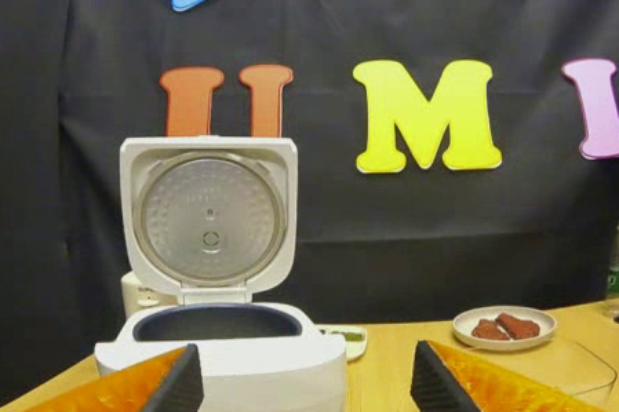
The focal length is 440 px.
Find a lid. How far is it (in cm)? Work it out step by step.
Pixel: (208, 188)
Edge pixels: (123, 219), (295, 219)
Span in pixels = 295 - 123 = 172 px
Actual span: about 22.6 cm
Depth = focal length * actual span / span in pixels = 440 * 22.6 / 172 = 57.8 cm
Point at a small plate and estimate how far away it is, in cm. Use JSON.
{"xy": [479, 314], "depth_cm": 77.5}
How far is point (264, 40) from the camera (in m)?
0.989
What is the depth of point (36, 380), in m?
0.727
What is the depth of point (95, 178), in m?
0.959
